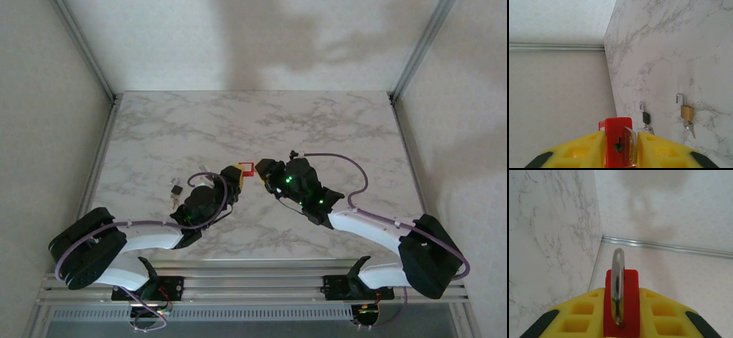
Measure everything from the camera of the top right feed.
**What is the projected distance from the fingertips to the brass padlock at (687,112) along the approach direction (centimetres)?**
14.1 centimetres

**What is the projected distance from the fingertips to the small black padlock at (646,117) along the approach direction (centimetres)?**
24.4 centimetres

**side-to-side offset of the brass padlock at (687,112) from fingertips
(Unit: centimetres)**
right by 12.0 centimetres

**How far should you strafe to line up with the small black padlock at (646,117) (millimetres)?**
right by 68 millimetres

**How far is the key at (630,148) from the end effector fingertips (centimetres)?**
0.9 centimetres

